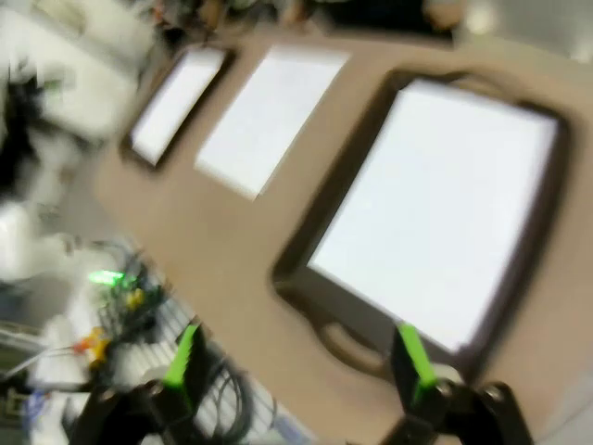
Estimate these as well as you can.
(1) Tell me whether the spot at (274, 206) is closer to the camera than the spot at (548, 324). Write 1 for yes and 0 for no.
Solution: 0
(2) Checking: how far is the spot at (321, 160) from my camera right now (meters)?
Solution: Looks like 0.491 m.
(3) Camera distance of the spot at (445, 337) (meters)?
Solution: Roughly 0.325 m.
(4) Which of the spot at (433, 59) and the spot at (299, 110) is the camera farther from?
Solution: It would be the spot at (299, 110).
(5) If you measured straight from the spot at (548, 324) to the spot at (321, 160) with a ruler, what would you get (meters)?
Solution: That's roughly 0.377 m.
(6) Is the spot at (511, 293) out past 0.1 m from the camera? Write 1 for yes and 0 for no.
Solution: 1
(7) I'm wondering how far the spot at (299, 110) is from the spot at (274, 206). Use meters.
Solution: They're about 0.176 m apart.
